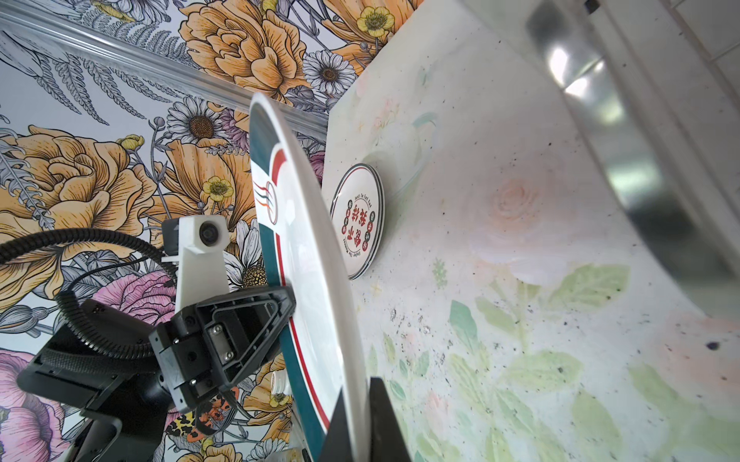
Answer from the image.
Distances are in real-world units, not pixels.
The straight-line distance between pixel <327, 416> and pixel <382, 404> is 79 millimetres.
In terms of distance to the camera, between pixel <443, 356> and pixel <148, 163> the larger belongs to pixel <148, 163>.
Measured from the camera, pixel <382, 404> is 76 millimetres away.
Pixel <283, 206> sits 152 millimetres from the camera.
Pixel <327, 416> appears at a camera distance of 139 millimetres.
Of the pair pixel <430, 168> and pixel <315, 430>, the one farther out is pixel <430, 168>.
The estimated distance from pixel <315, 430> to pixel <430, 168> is 304 millimetres.
